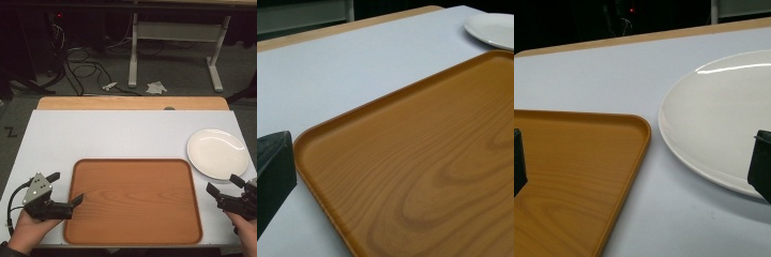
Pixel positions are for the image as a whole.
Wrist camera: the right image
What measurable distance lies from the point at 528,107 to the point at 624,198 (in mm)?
262

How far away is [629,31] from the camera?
181.6 centimetres

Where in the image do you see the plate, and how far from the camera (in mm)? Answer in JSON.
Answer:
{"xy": [764, 101], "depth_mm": 250}

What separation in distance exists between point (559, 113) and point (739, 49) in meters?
0.270

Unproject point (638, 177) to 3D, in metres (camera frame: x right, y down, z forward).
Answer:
(-0.004, 0.044, 0.211)

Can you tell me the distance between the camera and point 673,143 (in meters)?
0.211

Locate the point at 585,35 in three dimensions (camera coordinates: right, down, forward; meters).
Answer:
(-0.357, -0.576, 1.412)

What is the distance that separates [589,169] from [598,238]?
0.237 ft

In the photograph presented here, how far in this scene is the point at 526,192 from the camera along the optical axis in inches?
8.74

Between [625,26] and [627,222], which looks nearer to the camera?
[627,222]

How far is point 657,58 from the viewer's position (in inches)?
15.27

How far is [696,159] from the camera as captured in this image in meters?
0.197

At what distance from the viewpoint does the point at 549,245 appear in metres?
0.175

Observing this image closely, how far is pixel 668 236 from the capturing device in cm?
16.8

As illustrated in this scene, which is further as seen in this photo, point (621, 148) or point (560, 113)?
point (560, 113)

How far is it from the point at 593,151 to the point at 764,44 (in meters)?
0.281

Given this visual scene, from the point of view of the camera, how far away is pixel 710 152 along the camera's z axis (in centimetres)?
21.3
